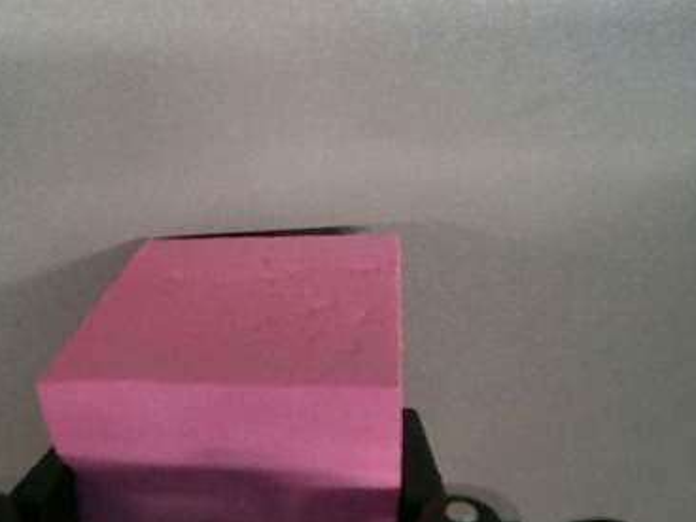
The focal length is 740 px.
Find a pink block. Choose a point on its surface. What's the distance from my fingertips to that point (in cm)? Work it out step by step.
Where the fingertips would meet: pixel (249, 464), depth: about 16.4 cm
Pink block: pixel (224, 398), depth: about 11.3 cm
Forward = object depth - fingertip depth = 11.3 - 16.4 = -5.1 cm
Right of the fingertips: about -0.1 cm
Down from the fingertips: about -3.0 cm
Total distance = sqrt(forward^2 + right^2 + down^2) = sqrt((-5.1)^2 + (-0.1)^2 + (-3.0)^2) = 5.9 cm
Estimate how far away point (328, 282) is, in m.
0.14
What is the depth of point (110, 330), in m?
0.13
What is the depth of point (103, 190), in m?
0.17
